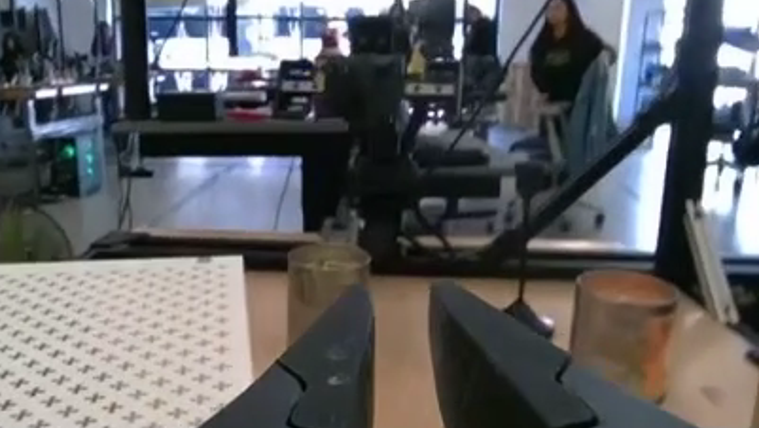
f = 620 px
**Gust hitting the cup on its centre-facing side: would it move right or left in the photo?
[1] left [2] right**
[2]

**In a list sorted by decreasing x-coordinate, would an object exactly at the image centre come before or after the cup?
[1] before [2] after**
[2]

